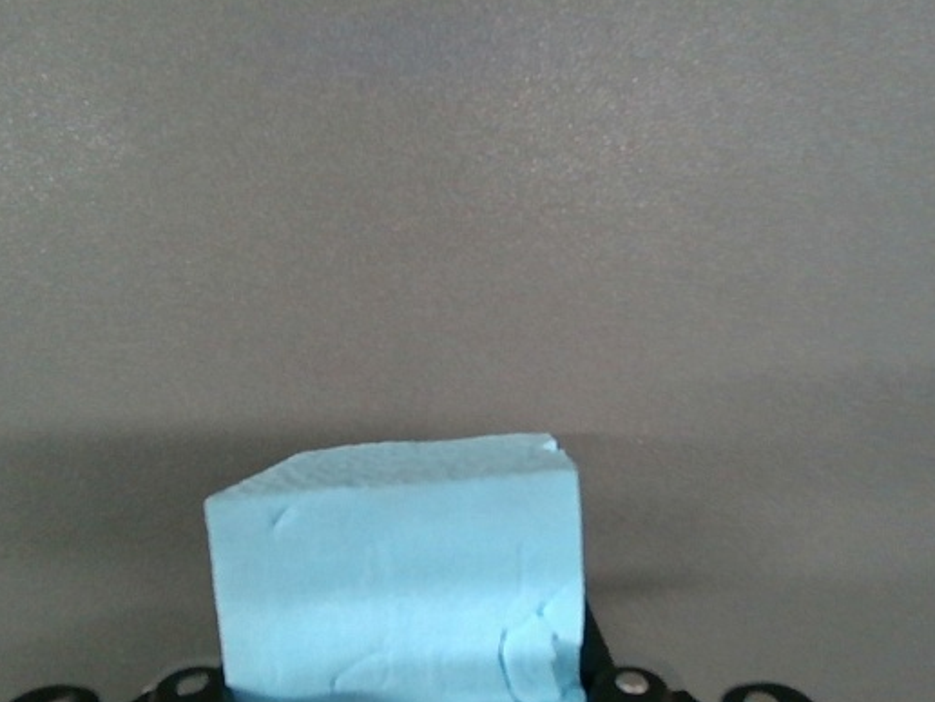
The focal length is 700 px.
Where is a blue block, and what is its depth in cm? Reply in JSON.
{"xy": [403, 595], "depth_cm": 11.3}
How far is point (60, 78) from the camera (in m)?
0.166
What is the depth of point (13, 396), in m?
0.176
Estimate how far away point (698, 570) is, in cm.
18.9
